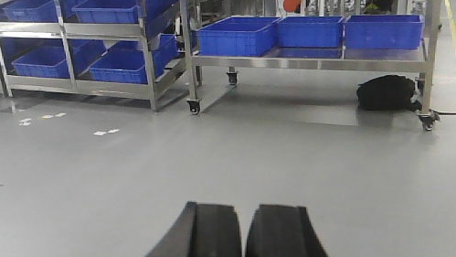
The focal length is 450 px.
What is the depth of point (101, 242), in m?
1.63
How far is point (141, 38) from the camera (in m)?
2.79
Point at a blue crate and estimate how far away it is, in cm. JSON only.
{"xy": [383, 32], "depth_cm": 270.8}
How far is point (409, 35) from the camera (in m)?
2.67
